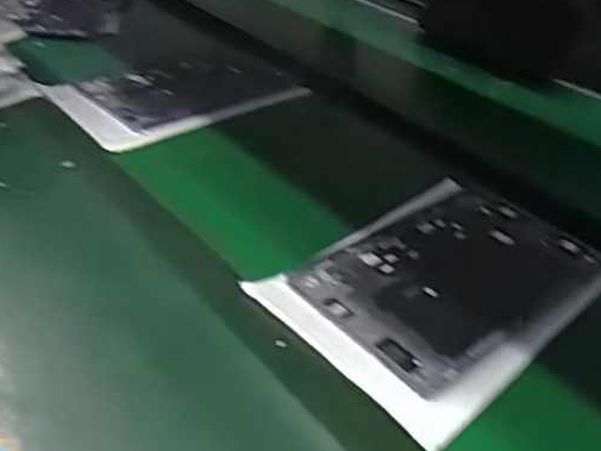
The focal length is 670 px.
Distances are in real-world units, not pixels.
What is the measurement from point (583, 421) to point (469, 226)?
0.246m

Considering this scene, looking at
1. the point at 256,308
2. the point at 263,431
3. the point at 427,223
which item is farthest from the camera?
the point at 427,223

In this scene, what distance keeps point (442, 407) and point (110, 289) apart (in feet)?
0.952

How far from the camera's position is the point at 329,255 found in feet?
1.967

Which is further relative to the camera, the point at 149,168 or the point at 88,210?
the point at 149,168

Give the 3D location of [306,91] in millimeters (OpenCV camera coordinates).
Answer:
(9, -183, 913)

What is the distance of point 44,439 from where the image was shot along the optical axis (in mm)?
483

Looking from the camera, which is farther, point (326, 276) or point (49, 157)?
point (49, 157)

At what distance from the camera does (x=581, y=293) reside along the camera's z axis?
56.7 cm

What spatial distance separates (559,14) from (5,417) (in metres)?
1.000

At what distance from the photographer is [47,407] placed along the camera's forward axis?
0.500m

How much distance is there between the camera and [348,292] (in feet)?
1.849

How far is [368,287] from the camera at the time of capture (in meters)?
0.570

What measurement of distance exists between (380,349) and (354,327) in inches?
1.23

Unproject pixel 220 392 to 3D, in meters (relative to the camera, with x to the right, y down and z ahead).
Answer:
(-0.055, 0.117, 0.489)

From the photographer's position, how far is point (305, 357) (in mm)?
496

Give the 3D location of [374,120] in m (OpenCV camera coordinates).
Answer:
(0.098, -0.138, 0.879)

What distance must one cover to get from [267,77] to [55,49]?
0.326m

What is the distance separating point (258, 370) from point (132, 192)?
272mm

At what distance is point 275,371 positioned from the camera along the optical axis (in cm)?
49.1

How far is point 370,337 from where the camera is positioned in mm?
517

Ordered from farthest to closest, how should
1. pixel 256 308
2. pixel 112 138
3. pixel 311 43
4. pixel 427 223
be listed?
pixel 311 43
pixel 112 138
pixel 427 223
pixel 256 308

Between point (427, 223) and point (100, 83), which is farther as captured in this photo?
point (100, 83)
